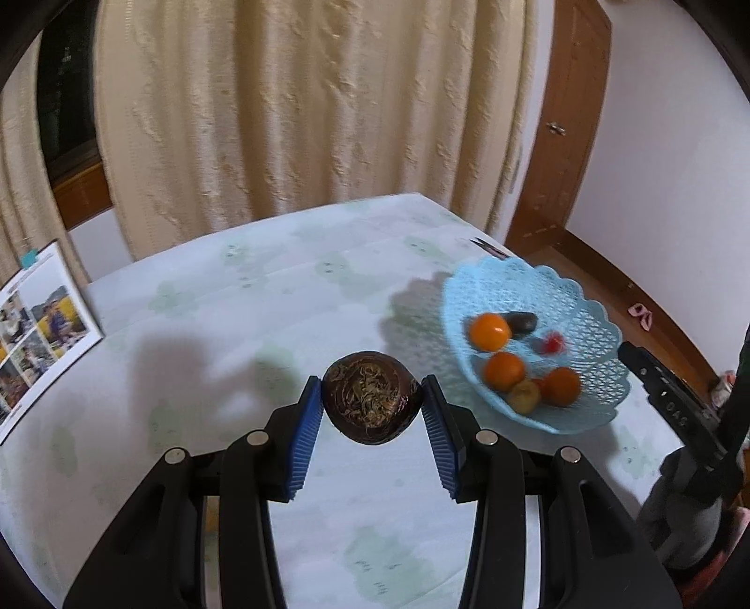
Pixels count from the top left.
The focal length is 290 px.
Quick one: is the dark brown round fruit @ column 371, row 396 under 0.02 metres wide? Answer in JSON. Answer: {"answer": false}
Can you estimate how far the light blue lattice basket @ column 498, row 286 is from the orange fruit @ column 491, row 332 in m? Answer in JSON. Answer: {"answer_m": 0.081}
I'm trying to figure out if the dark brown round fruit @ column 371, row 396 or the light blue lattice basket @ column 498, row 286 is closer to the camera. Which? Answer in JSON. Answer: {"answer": "dark brown round fruit"}
